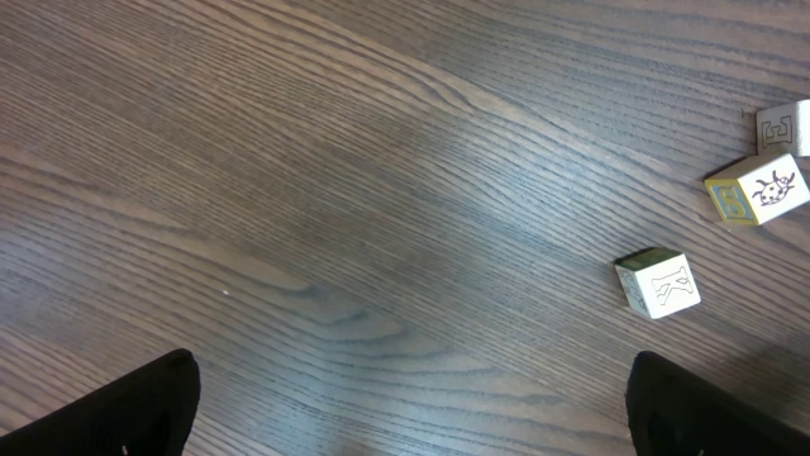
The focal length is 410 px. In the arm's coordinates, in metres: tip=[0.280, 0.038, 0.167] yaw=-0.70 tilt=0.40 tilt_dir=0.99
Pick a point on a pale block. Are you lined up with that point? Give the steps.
Pale block: at (782, 120)
Going straight down, the gripper lands at: (418, 265)
Offset right in the image ≈ 0.206 m
Offset up in the image ≈ 0.089 m
Image right, in the arm's axes = (cos(yaw), sin(yaw)) = (cos(-0.70), sin(-0.70)) = (0.765, -0.644)
Image up, in the arm's axes = (-sin(yaw), cos(yaw)) = (0.644, 0.765)
Move = offset right × image right + offset up × image up = 0.206 × (0.765, -0.644) + 0.089 × (0.644, 0.765) = (0.215, -0.065) m
Target = tip + move = (0.280, 0.038) + (0.215, -0.065) = (0.495, -0.027) m
Distance to move = √(0.215² + (-0.065)²) = 0.225 m
Lined up (within 0.02 m)? 0.225 ≥ 0.02, so no
